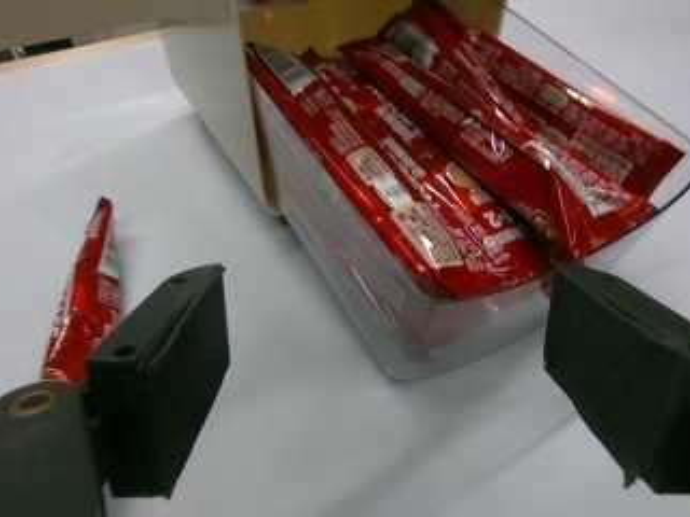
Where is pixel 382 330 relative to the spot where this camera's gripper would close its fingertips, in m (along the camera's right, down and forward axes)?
(0.001, 0.017, 0.043)

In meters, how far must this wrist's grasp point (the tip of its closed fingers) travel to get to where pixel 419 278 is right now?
0.015

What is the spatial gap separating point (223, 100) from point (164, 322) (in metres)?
0.153

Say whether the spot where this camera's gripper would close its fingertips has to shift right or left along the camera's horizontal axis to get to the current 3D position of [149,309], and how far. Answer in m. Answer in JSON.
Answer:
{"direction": "left", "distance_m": 0.045}

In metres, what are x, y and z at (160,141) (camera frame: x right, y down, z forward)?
(-0.114, -0.073, 0.292)

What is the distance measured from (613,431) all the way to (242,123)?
164 mm

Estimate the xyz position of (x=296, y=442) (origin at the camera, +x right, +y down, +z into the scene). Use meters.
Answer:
(-0.016, 0.060, 0.153)

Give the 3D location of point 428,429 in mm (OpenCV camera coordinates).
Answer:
(28, 57, 155)

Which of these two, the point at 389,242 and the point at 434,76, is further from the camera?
the point at 434,76

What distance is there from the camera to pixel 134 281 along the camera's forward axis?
0.207 metres

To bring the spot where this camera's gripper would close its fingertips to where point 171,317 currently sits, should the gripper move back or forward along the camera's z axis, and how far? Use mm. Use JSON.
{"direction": "back", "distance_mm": 36}

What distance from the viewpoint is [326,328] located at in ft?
0.608

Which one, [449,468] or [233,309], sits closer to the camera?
[449,468]

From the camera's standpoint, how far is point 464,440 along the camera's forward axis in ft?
0.497

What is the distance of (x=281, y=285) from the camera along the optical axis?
202 millimetres

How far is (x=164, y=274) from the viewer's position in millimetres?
209

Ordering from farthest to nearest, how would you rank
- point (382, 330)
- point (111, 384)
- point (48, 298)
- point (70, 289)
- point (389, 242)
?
point (48, 298) → point (70, 289) → point (382, 330) → point (389, 242) → point (111, 384)

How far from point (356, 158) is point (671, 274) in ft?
0.490

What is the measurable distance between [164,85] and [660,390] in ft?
1.197

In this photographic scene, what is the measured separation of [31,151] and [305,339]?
0.747ft

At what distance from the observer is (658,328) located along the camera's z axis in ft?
0.234

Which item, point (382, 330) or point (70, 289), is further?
point (70, 289)

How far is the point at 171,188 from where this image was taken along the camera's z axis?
10.07 inches

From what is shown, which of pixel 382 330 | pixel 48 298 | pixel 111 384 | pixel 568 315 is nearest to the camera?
pixel 111 384

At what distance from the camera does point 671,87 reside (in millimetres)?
324

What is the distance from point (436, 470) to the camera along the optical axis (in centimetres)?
14.5

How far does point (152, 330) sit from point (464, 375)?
0.408 feet
